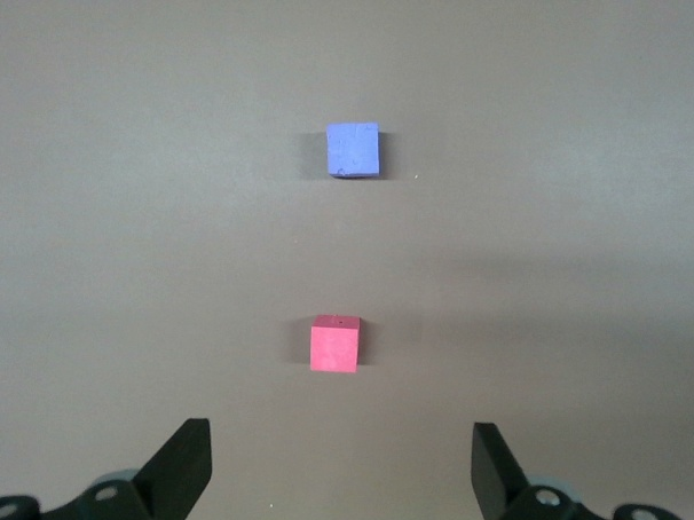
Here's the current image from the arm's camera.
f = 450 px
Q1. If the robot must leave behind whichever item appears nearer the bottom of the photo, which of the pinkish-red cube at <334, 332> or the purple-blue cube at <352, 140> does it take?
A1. the purple-blue cube

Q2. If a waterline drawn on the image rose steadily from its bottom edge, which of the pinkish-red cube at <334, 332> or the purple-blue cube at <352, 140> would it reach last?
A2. the purple-blue cube

